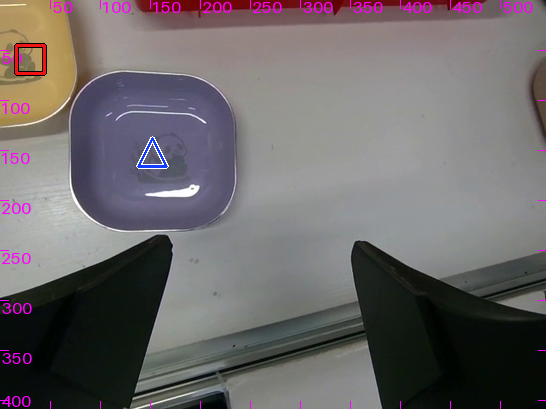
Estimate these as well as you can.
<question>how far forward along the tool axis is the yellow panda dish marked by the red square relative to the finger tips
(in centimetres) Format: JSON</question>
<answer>{"estimate_cm": 21.6}</answer>
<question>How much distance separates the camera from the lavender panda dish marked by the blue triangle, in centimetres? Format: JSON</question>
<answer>{"estimate_cm": 33.2}</answer>
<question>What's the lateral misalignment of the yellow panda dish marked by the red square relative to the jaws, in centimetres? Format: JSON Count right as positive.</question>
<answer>{"right_cm": -21.9}</answer>
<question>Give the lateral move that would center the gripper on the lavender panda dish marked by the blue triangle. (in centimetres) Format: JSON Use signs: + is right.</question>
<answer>{"right_cm": -11.5}</answer>
